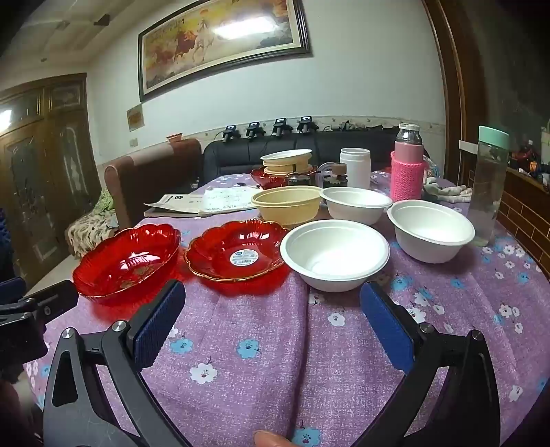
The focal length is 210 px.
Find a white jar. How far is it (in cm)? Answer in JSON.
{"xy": [356, 167], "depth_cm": 49.7}
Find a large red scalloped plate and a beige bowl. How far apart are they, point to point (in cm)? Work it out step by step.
Large red scalloped plate: pixel (129, 263), depth: about 31.9 cm
Beige bowl: pixel (287, 205), depth: about 34.3 cm
Gap across the image: about 30.4 cm
Depth gap = 34.3 - 31.9 = 2.4 cm
Straight-line distance = sqrt(gap across the image^2 + depth gap^2) = sqrt(30.4^2 + 2.4^2) = 30.5 cm
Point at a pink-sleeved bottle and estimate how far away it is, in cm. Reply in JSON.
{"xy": [407, 169], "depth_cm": 36.4}
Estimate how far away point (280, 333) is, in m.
0.191
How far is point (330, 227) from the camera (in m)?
0.301
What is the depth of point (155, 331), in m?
0.072
